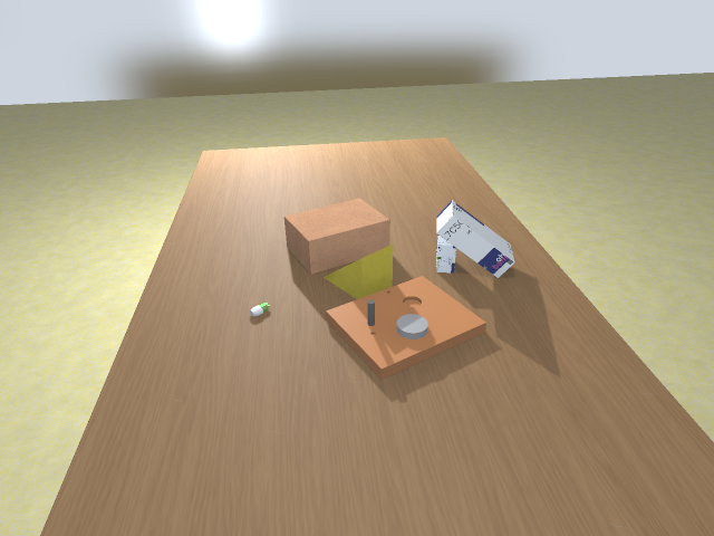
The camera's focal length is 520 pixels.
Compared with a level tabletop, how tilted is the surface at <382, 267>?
90 deg
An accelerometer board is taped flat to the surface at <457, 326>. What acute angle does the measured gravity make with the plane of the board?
90 deg
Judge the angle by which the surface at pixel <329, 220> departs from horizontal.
0 deg
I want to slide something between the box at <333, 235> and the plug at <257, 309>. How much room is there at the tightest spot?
12 cm
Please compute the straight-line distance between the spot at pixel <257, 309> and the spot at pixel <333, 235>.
20 cm
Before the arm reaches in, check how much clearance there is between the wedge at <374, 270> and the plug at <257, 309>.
13 cm
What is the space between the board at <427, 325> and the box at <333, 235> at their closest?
13 cm
